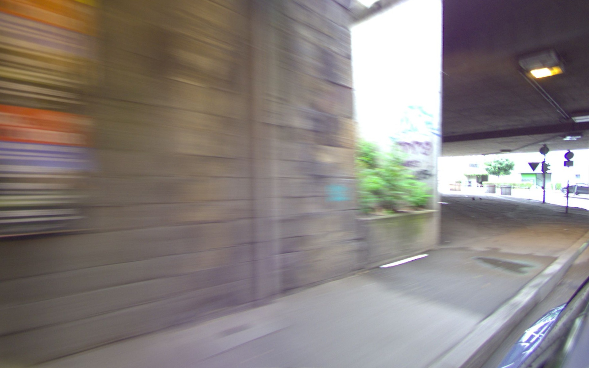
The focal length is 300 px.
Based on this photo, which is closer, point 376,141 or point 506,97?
point 376,141

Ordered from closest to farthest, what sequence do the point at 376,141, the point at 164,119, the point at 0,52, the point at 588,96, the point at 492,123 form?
the point at 0,52
the point at 164,119
the point at 376,141
the point at 588,96
the point at 492,123

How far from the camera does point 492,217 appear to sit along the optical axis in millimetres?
11762

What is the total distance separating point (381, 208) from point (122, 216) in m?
4.20

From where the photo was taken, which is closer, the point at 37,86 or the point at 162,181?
the point at 37,86

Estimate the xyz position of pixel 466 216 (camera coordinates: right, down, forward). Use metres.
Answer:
(6.91, 1.35, 11.94)

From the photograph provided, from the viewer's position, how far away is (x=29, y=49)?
2124 mm

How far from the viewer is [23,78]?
2.08m

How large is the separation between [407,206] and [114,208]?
5169mm

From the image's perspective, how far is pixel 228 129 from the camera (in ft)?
10.4

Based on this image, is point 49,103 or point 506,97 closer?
point 49,103

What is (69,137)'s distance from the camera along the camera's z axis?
2241 mm

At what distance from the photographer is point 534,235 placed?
7857 mm

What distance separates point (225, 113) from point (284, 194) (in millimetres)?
1124

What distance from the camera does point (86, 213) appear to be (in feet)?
7.60

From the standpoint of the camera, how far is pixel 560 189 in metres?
34.6

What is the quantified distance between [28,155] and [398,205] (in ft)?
17.5

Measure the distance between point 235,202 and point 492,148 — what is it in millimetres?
30463

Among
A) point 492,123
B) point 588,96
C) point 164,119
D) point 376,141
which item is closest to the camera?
point 164,119

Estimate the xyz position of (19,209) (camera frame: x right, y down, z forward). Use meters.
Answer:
(-1.83, 0.19, 2.06)

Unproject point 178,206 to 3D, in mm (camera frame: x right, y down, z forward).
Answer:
(-1029, 231, 2794)

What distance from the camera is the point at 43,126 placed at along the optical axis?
2176 mm

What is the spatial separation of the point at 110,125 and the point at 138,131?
208 millimetres
